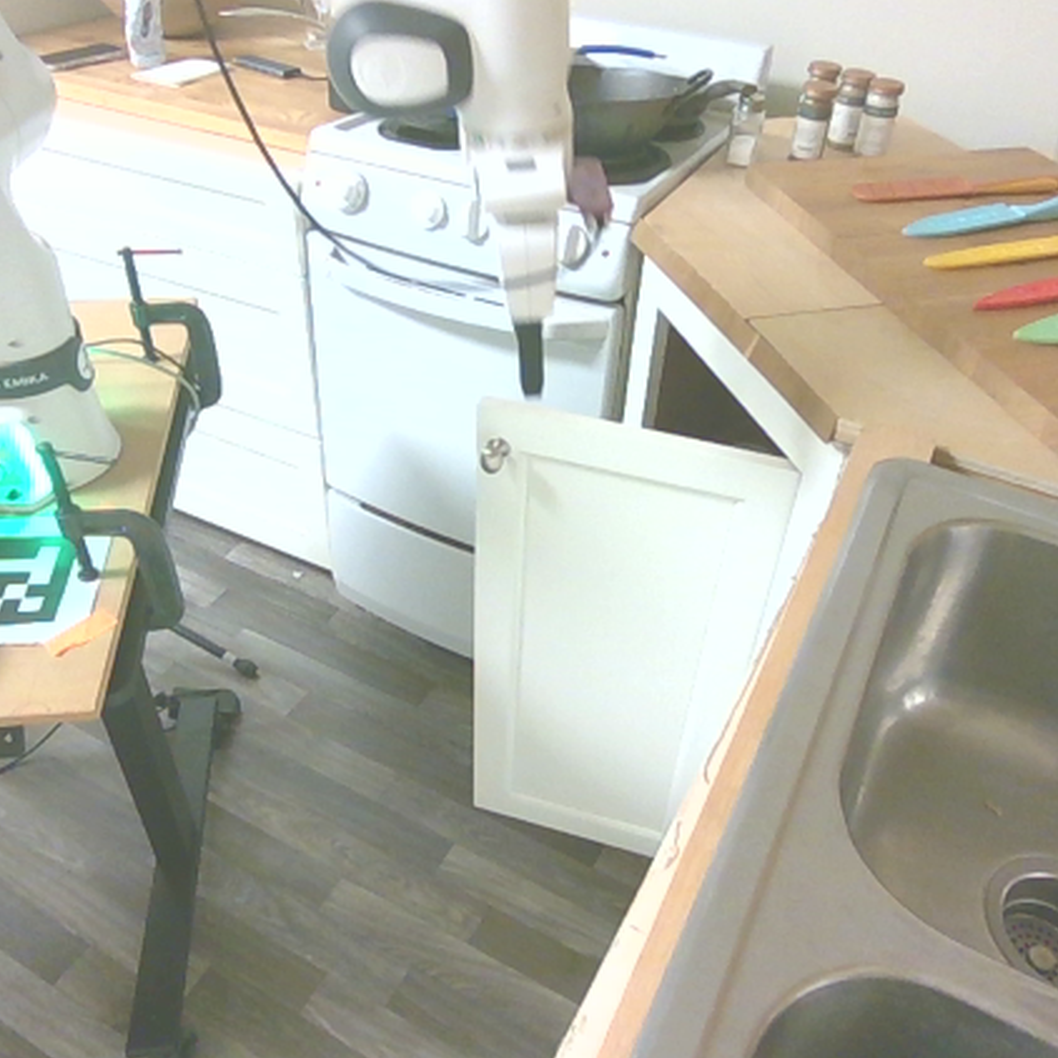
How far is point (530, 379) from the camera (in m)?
0.856
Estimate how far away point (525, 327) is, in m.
0.811
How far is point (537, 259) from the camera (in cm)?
73.4
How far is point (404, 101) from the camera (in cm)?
71.0
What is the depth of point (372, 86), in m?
0.708
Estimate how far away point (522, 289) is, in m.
0.745
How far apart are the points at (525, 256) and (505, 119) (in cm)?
10.1
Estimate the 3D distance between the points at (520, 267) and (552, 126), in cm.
10.7
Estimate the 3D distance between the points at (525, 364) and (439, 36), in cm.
26.9
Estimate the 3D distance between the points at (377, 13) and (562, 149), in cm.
16.2
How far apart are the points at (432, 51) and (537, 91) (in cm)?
8.1
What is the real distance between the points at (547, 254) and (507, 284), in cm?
3.8
